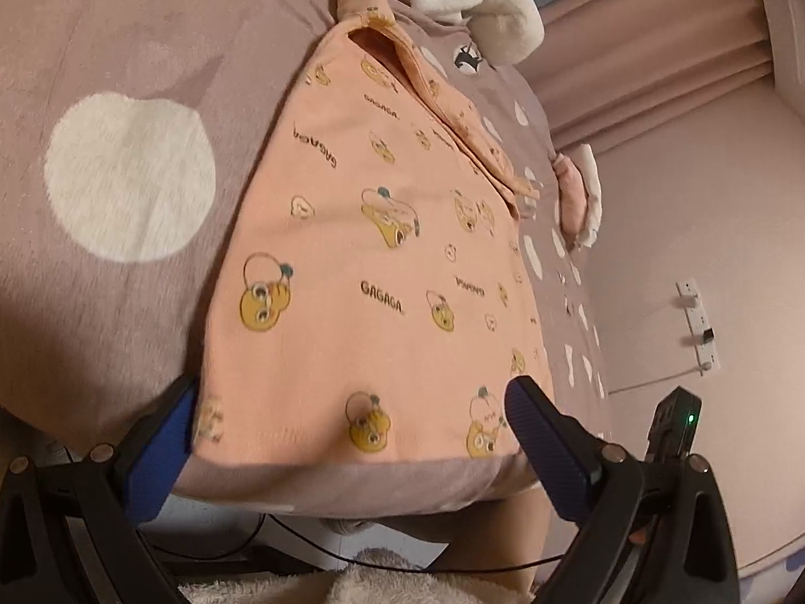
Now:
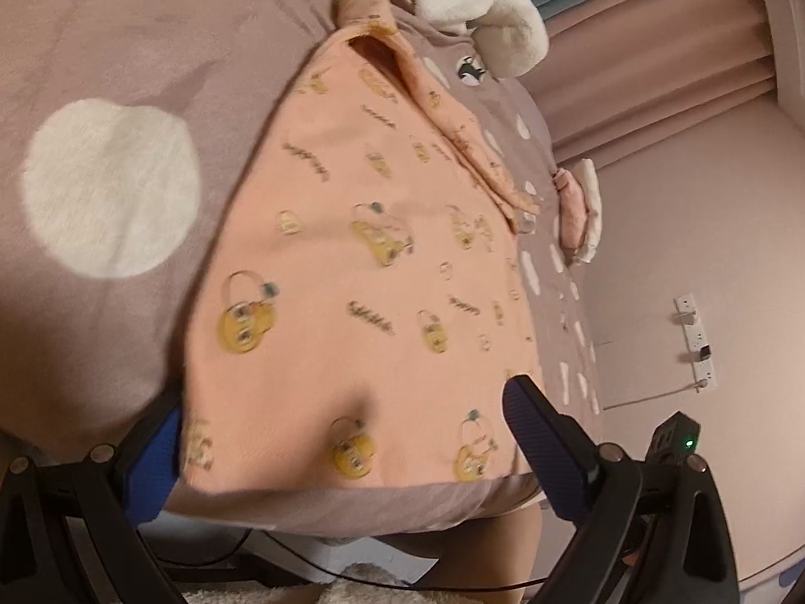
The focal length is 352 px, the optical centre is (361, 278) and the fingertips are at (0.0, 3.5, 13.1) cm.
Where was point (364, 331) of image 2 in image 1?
[375, 310]
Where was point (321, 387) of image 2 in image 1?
[336, 364]
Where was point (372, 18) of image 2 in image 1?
[370, 10]
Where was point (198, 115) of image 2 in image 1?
[211, 107]
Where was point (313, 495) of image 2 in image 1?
[330, 471]
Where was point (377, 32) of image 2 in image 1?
[376, 24]
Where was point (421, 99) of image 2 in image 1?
[421, 88]
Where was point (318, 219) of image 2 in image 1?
[329, 204]
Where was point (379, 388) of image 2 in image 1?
[391, 365]
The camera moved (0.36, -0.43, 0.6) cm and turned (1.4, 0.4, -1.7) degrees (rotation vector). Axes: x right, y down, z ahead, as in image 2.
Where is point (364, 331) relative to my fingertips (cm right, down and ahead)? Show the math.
In image 1: (375, 310)
Lens distortion: small
Without the rotation = (375, 310) rotated by (-1.4, -0.4, 1.7) degrees = (371, 319)
Shift in y = 319 - 331 = -12 px
Pixels from centre = 319 - 278 = 41 px
Depth = (focal length · move down - pixels from centre · move ahead) / shift = (352 · (-0.43) - 41 · 0.6) / (-12) = (-151.36 - 24.6) / (-12) = -175.96 / (-12) = 14.7 cm
Right of the camera = (x - centre x) · depth / focal length = (364 - 361) · 14.7 / 352 = 0.1 cm
Down from the camera = (y - centre y) · depth / focal length = (331 - 278) · 14.7 / 352 = 2.2 cm
Offset = (right, down, depth) - fingertips = (0.1, 2.2, 14.7) - (0.0, 3.5, 13.1) = (0.1, -1.3, 1.6) cm
Would closing now pinch that exact spot? no
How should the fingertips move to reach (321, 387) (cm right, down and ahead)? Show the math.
In image 1: (336, 364)
Lens distortion: too large to triangulate
Estimated depth ≈ 12.1 cm
Right of the camera ≈ -1.5 cm
Down from the camera ≈ 3.9 cm
Offset = (right, down, depth) - fingertips = (-1.5, 3.9, 12.1) - (0.0, 3.5, 13.1) = (-1.5, 0.4, -1.0) cm
Would closing now pinch that exact spot? yes
